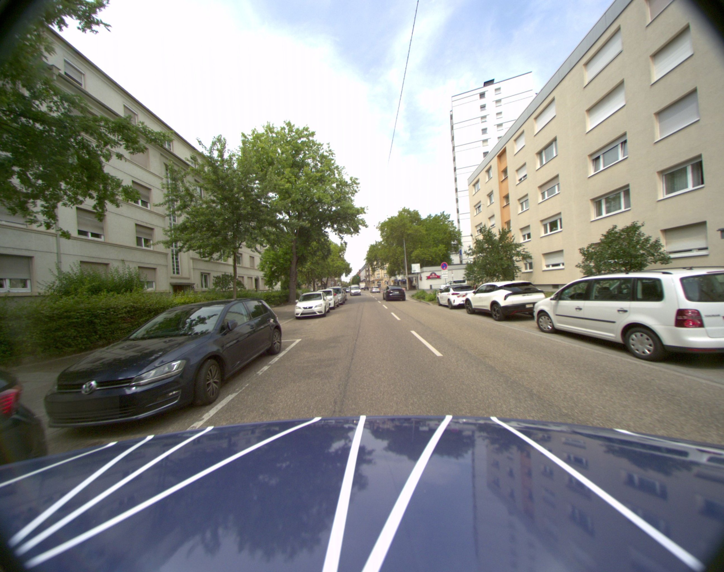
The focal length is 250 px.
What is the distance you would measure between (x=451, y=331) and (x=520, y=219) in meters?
21.2

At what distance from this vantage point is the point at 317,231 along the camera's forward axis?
24181 millimetres

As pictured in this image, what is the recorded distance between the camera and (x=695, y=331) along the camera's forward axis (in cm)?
408

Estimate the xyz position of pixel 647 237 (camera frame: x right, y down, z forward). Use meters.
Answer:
(12.39, -2.23, 11.10)

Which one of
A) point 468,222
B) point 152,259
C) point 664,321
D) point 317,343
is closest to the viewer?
point 664,321

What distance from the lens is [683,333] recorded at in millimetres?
4065

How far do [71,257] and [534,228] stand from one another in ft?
103

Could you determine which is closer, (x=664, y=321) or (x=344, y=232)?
(x=664, y=321)

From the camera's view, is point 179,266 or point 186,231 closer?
point 186,231

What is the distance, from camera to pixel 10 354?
5813mm

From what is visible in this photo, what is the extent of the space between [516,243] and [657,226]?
31.3 feet

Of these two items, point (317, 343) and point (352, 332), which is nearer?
point (317, 343)

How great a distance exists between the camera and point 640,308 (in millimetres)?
4687

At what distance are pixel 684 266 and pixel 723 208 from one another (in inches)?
99.5

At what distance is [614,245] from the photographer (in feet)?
39.9

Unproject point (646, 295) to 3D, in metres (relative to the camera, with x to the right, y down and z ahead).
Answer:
(5.31, 0.13, 4.78)

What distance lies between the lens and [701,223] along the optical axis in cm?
1066

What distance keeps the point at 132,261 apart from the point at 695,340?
81.4 feet

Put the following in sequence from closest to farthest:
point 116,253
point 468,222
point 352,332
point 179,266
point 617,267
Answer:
1. point 352,332
2. point 617,267
3. point 116,253
4. point 179,266
5. point 468,222

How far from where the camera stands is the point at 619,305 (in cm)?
507

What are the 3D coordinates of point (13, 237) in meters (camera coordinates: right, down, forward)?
(-15.63, -2.29, 11.35)

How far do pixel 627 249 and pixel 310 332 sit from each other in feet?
46.9

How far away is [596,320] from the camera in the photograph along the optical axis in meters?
5.59
